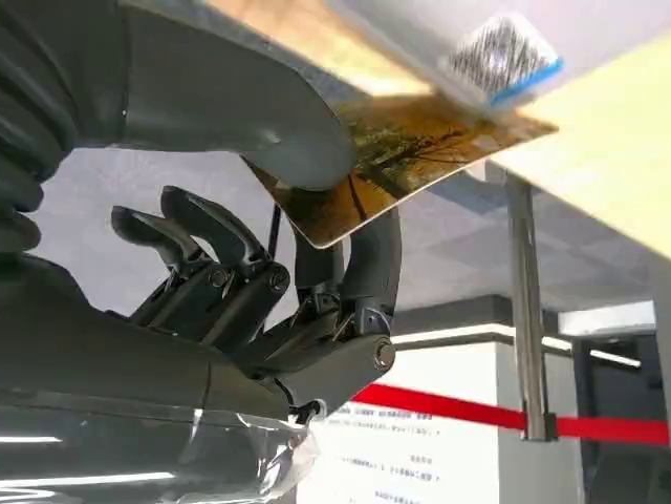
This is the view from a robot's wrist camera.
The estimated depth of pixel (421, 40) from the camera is 162 mm.
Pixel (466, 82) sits 177 mm from the camera.
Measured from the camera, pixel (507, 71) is 169 mm away.
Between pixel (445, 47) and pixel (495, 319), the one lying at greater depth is pixel (495, 319).
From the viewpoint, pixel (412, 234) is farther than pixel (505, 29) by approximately 2080 mm.
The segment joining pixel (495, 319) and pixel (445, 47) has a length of 3121 mm.
